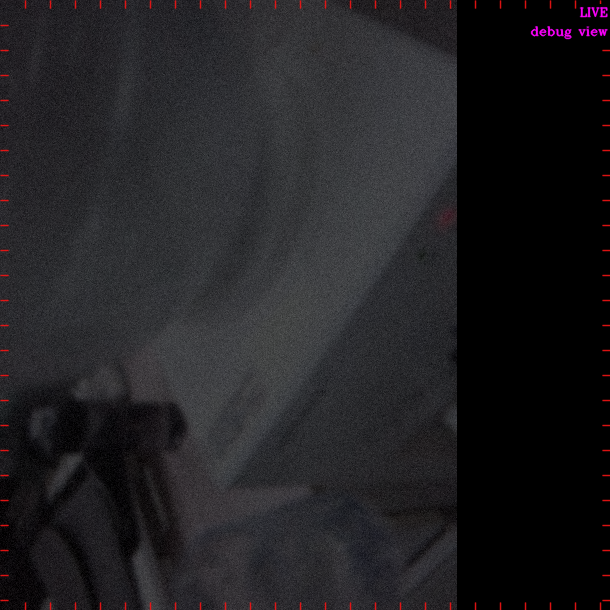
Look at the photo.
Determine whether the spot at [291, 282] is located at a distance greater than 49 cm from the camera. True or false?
False.
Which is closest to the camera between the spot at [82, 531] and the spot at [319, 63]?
The spot at [319, 63].
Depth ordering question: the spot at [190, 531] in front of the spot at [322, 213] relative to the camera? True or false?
False.
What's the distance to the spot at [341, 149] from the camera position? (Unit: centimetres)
32 cm.
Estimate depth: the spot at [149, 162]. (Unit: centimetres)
25 cm.
